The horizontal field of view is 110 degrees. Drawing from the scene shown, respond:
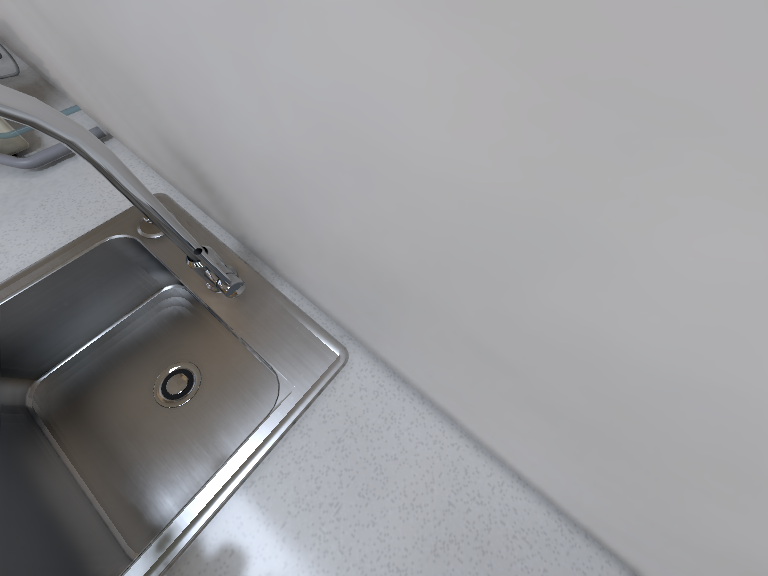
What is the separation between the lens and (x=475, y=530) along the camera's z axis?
356 millimetres

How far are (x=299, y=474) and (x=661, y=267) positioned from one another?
0.437m

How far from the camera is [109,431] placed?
52.0 cm

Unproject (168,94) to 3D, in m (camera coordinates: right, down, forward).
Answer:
(-0.181, -0.163, 0.228)

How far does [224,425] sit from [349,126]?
61.9cm

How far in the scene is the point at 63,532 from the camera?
0.409m

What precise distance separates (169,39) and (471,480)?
0.536 metres

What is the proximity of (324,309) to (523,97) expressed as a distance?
0.408 metres

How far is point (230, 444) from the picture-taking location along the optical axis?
1.717ft

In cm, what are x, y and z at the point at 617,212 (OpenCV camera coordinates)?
(6.5, -2.1, 7.5)

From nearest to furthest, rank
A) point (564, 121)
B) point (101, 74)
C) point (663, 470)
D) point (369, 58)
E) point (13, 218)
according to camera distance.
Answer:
1. point (564, 121)
2. point (369, 58)
3. point (663, 470)
4. point (101, 74)
5. point (13, 218)

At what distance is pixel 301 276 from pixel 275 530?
1.071ft

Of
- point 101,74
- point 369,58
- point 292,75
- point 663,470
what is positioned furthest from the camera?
point 101,74

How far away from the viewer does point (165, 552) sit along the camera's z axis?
32.5 centimetres

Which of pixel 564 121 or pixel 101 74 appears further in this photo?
pixel 101 74

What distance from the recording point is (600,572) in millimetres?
345

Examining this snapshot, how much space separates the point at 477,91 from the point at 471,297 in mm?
98

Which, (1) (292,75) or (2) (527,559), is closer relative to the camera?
(1) (292,75)

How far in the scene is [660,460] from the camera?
0.468ft

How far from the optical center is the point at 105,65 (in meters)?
0.285

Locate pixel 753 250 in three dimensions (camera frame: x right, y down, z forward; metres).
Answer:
(0.086, -0.009, 0.063)

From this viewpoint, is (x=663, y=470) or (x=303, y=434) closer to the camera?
(x=663, y=470)

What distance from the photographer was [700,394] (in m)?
0.099
